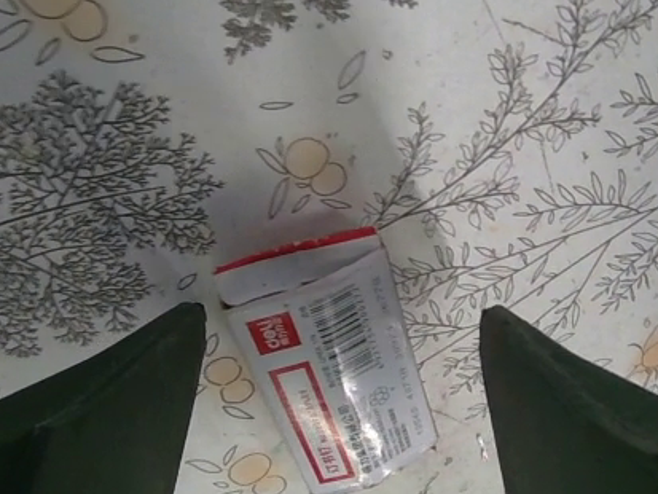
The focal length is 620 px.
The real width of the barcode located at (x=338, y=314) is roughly 11 millimetres.
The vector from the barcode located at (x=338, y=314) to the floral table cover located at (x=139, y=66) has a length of 67 millimetres.
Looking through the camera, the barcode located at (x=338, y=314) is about 140 millimetres away.
